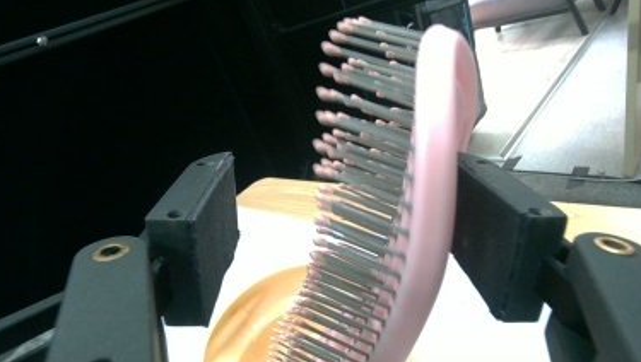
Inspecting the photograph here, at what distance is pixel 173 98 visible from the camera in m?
1.174

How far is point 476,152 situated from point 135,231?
1560 millimetres

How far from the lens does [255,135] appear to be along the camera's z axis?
4.583 feet

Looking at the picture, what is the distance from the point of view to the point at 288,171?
144.2cm

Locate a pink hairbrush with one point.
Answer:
(395, 231)

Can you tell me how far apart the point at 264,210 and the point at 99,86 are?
32.90 inches

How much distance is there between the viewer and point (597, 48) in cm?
241.2

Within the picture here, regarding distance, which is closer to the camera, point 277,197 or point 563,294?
point 563,294

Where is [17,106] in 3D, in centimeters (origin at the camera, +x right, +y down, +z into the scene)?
(-76.9, -18.9, 92.3)

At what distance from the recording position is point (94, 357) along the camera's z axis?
0.049m

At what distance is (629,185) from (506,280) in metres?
1.641

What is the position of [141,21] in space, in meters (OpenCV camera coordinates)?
(-0.521, -0.464, 1.068)

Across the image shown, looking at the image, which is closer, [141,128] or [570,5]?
[141,128]

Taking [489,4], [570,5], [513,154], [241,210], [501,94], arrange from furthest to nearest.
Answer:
1. [489,4]
2. [570,5]
3. [501,94]
4. [513,154]
5. [241,210]

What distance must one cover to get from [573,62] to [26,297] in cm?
298.3

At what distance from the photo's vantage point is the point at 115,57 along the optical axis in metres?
1.041

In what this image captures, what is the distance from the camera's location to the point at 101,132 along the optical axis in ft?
3.496

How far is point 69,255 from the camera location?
3.493 feet
